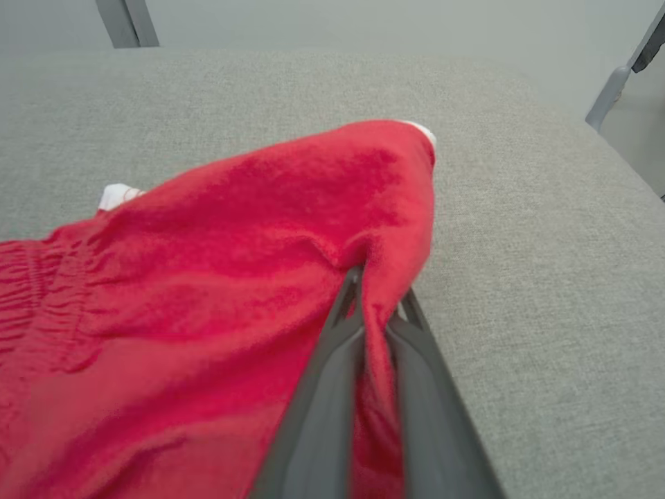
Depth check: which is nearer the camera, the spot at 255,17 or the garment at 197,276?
The garment at 197,276
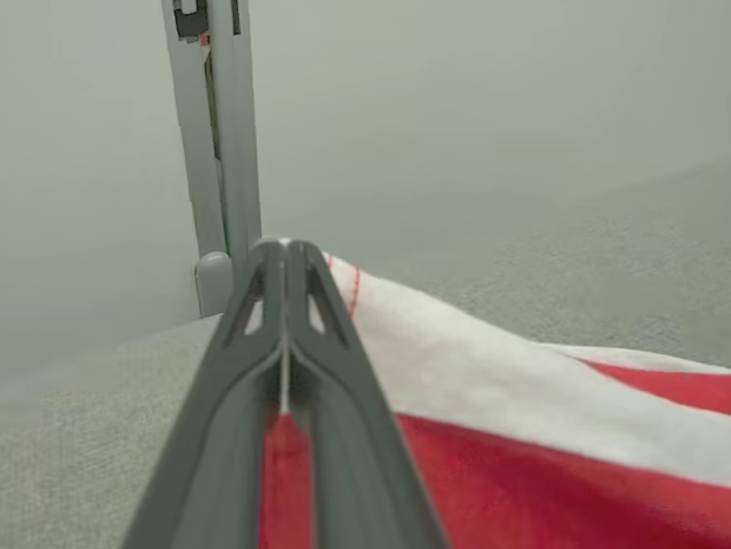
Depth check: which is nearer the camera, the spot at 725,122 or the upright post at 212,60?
The upright post at 212,60
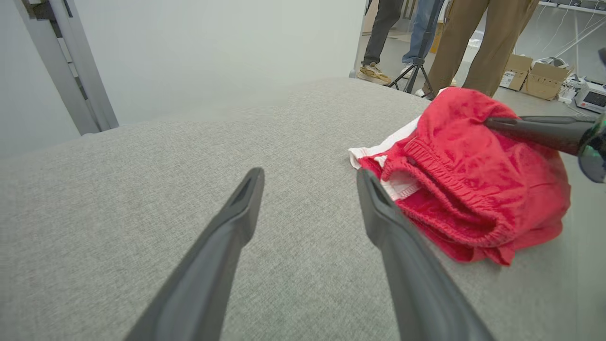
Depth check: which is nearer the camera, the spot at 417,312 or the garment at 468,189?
The spot at 417,312
